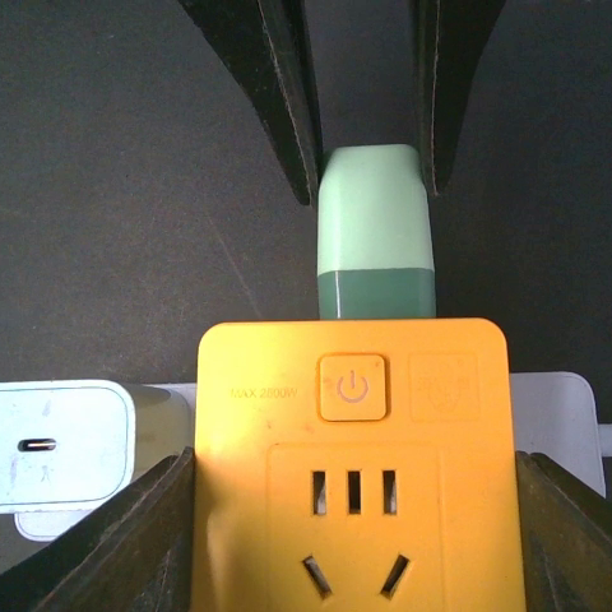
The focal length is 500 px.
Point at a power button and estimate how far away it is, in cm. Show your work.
Pixel: (352, 379)
Endpoints: (353, 355), (353, 420)
Apparent span = 420 - 355 = 65 px
Actual span ≈ 1.2 cm
Distance from the camera = focal length * actual span / apparent span = 500 * 1.2 / 65 = 9.2 cm
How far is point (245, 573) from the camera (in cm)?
8.7
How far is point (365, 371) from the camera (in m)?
0.092
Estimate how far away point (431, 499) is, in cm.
8.8
